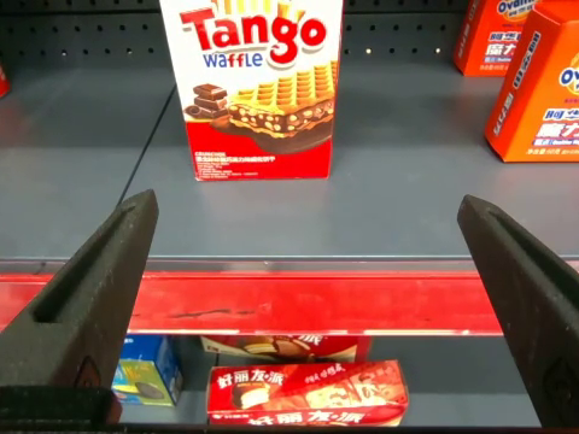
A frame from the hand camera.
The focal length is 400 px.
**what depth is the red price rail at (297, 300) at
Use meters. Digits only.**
0.239

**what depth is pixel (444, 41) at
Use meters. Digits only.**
0.458

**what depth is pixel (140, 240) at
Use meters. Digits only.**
0.109

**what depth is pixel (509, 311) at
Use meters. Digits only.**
0.096

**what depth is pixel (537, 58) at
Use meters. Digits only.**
0.260

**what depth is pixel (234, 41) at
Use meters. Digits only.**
0.232

